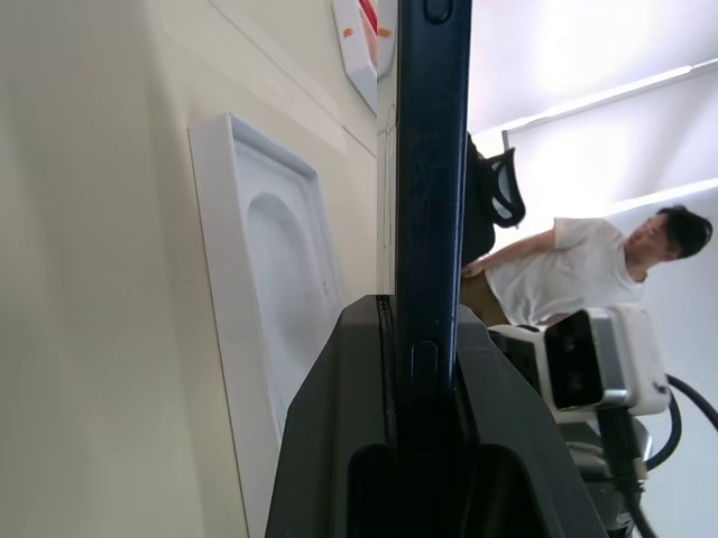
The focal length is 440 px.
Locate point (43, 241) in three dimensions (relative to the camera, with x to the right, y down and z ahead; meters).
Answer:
(-0.090, -0.009, 0.125)

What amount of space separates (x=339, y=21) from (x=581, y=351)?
44.1 centimetres

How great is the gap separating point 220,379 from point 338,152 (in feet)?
0.943

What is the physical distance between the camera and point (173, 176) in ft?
0.620

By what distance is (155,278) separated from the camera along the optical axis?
0.163 metres

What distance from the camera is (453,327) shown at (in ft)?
0.215

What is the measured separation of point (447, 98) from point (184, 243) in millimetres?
149

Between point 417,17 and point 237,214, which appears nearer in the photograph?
point 417,17

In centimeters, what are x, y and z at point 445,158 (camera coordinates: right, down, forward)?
(1.3, -1.6, 6.4)

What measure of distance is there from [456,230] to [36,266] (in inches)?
4.65

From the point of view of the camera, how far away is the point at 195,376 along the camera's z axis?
0.170 m

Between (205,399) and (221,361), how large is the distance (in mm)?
19

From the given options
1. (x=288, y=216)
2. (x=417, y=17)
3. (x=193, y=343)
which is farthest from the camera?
(x=288, y=216)

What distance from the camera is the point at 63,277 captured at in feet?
0.419

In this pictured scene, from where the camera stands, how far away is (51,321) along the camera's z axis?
0.398ft

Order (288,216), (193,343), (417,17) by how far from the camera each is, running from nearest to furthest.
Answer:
(417,17) < (193,343) < (288,216)

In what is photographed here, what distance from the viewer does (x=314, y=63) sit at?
0.410m

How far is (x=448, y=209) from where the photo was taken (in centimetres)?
6.5

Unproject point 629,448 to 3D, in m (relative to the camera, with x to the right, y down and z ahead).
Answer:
(0.122, 0.080, 0.196)

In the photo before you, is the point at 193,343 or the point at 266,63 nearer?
the point at 193,343

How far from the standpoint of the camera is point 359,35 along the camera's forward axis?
1.559 feet

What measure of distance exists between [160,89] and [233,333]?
4.48 inches

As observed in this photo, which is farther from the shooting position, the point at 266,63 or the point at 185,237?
the point at 266,63
